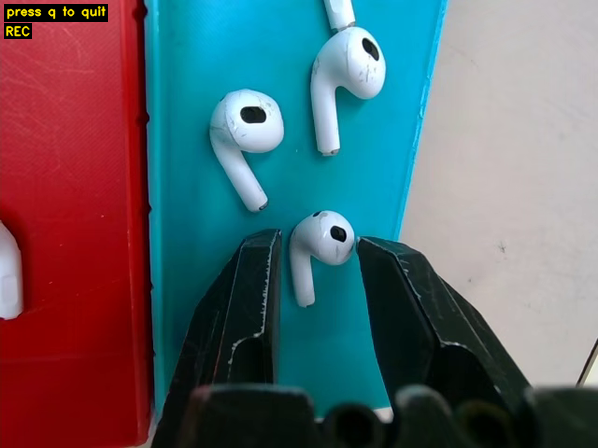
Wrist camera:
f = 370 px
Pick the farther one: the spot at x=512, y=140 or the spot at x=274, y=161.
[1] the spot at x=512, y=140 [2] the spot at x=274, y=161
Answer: 1
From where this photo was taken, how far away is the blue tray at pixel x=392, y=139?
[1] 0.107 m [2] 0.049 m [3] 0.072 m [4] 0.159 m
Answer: 1
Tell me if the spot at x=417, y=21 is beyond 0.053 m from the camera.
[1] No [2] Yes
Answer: 2
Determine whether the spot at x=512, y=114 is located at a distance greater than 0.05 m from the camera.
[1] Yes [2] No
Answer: 1
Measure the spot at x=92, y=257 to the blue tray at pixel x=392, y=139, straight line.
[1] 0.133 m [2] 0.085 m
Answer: 2
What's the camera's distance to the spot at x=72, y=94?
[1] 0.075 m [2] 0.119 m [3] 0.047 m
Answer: 1
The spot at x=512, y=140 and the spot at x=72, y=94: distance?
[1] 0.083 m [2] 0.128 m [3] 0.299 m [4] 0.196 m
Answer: 2
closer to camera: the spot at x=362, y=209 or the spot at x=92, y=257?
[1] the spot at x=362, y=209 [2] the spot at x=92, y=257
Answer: 2
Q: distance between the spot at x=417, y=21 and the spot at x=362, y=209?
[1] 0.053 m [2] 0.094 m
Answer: 1
